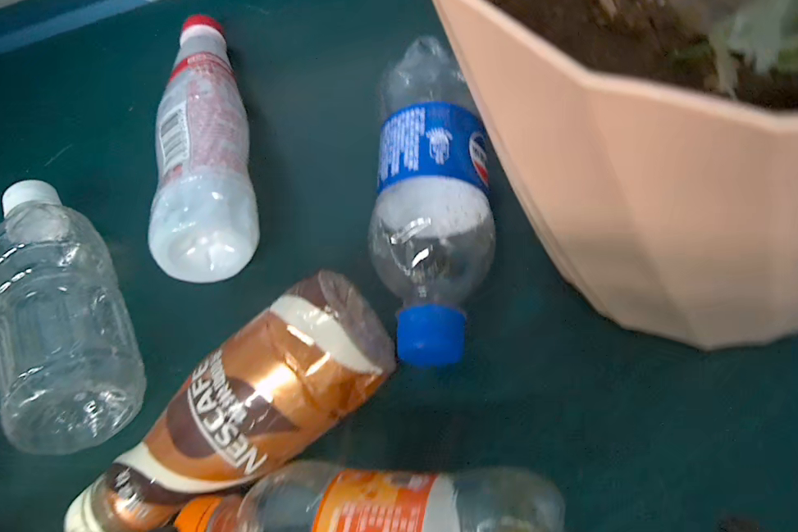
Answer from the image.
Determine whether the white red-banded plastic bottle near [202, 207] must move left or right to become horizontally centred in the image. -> right
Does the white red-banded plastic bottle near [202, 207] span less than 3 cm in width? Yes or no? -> no
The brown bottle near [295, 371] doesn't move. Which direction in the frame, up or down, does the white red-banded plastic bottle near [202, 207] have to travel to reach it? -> down
